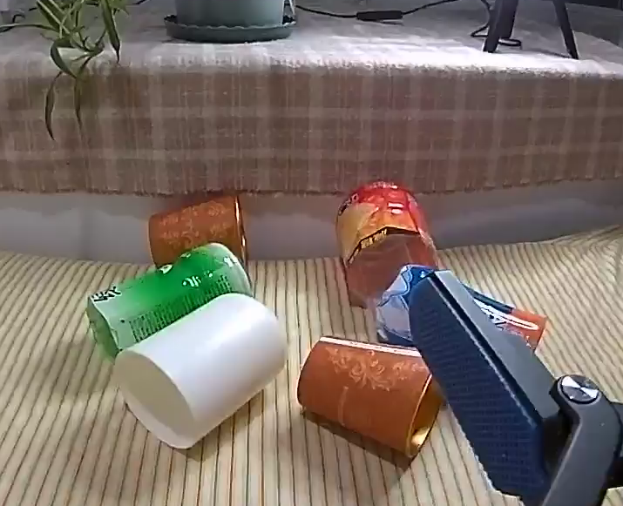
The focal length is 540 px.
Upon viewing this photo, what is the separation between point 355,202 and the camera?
0.484 m

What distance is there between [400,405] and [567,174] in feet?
1.284

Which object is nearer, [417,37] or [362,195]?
[362,195]

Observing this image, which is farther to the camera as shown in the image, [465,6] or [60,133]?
[465,6]

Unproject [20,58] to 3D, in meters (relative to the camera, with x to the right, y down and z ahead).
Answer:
(-0.263, -0.171, 0.412)

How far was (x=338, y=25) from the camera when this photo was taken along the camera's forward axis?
645 mm

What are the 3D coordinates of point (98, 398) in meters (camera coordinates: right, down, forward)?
(-0.140, 0.107, 0.345)

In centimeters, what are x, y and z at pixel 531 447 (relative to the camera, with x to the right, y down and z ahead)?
(3.4, 3.0, 7.2)

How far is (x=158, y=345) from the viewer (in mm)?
305

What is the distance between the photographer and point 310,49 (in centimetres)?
49.7

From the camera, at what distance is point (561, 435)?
0.072m

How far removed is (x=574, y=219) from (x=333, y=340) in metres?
0.409

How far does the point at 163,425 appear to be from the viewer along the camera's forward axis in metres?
0.314

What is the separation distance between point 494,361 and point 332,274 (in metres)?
0.425

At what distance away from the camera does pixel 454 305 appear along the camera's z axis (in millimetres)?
96

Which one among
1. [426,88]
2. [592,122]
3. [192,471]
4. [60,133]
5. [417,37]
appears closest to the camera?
[192,471]

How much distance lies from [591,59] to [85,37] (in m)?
0.550

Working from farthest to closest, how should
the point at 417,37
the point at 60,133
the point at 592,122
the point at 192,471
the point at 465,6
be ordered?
1. the point at 465,6
2. the point at 417,37
3. the point at 592,122
4. the point at 60,133
5. the point at 192,471

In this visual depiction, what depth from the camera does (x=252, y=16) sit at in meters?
0.514

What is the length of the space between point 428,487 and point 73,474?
0.695 feet

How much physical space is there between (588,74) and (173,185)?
1.487 feet

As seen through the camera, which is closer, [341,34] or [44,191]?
[44,191]

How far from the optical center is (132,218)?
0.500 metres
